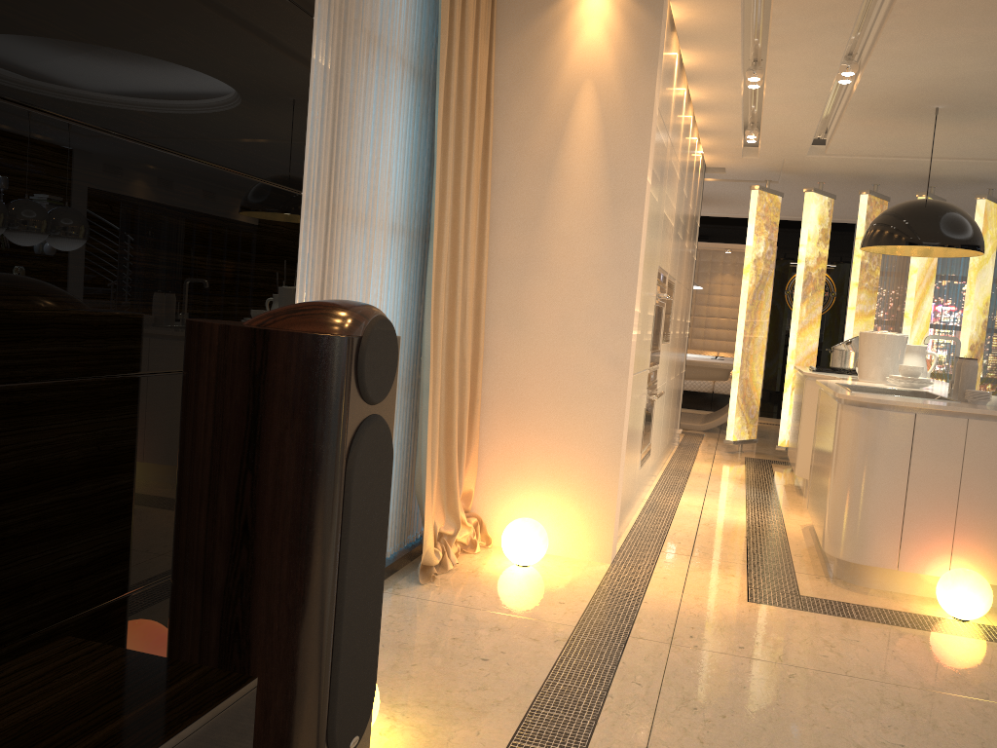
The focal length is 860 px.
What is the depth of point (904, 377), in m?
5.165
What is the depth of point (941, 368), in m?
4.321
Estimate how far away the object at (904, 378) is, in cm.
517.3
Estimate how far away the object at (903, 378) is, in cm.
517.4
